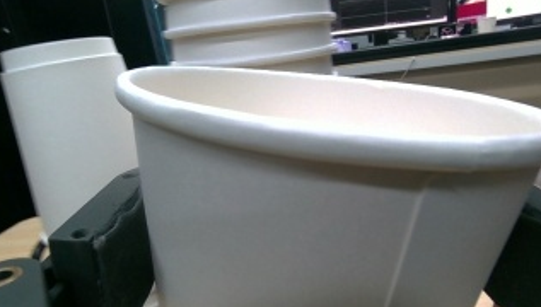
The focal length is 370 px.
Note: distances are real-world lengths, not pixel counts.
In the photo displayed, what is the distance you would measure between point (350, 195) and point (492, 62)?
170.0 cm

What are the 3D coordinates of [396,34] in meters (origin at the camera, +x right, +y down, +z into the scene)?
(0.630, -0.589, 1.840)

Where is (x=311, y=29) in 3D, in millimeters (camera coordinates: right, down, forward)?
(19, -56, 169)

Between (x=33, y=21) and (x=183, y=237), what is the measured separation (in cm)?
155.6

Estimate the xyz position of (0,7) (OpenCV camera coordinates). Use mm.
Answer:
(-864, -468, 1217)

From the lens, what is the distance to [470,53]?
1.418 m

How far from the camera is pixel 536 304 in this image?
0.066 meters

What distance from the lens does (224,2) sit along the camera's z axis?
156 mm

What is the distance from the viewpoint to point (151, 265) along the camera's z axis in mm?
81

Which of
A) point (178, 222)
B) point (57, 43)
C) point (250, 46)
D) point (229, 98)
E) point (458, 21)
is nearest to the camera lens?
point (178, 222)

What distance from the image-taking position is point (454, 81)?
1.504 m

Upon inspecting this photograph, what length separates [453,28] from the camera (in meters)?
1.817

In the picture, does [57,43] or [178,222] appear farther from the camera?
[57,43]

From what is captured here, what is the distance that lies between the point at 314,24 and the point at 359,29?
1773 mm

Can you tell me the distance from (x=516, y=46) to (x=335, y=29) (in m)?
0.771

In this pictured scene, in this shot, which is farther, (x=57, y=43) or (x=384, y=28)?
(x=384, y=28)

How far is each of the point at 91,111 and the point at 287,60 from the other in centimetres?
11.5

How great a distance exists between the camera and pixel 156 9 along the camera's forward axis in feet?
5.175

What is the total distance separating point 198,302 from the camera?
0.212ft

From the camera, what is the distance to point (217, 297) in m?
0.061

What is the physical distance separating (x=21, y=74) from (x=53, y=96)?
0.063ft

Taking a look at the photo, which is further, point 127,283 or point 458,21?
point 458,21

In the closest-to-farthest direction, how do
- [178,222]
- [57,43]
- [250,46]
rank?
[178,222]
[250,46]
[57,43]
